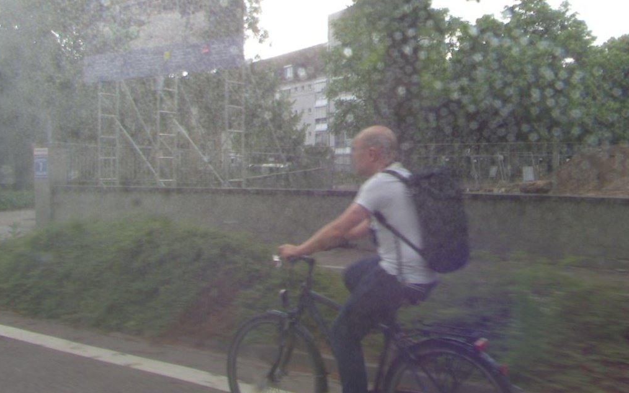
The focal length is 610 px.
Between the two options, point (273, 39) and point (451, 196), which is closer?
point (451, 196)

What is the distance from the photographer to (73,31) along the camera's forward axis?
24380mm

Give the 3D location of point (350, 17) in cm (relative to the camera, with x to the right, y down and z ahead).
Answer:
(33, -160, 554)

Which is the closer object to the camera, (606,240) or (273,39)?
(606,240)

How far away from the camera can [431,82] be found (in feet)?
19.5

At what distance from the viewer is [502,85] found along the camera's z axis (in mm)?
33727

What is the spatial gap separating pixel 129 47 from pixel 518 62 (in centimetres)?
2320

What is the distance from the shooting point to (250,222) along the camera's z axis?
1172 centimetres

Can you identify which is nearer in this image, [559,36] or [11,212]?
[11,212]

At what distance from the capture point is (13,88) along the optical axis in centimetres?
2798

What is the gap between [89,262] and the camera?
7241mm

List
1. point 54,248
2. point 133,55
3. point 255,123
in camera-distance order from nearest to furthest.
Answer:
1. point 54,248
2. point 133,55
3. point 255,123

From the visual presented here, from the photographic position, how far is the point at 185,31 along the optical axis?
1331cm

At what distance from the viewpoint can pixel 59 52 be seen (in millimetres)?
25784

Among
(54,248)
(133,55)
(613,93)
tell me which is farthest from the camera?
(613,93)

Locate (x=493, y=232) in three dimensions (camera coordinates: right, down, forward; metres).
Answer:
(0.80, 0.15, 2.66)

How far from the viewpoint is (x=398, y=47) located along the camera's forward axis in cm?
548

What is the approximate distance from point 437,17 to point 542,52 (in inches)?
1123

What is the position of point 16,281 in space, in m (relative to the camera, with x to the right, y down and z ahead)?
(-3.50, 0.95, 7.48)

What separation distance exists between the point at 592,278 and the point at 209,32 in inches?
352

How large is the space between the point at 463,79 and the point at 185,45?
36.1 m

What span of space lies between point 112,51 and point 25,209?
8444 mm

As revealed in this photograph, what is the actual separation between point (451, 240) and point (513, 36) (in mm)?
33902
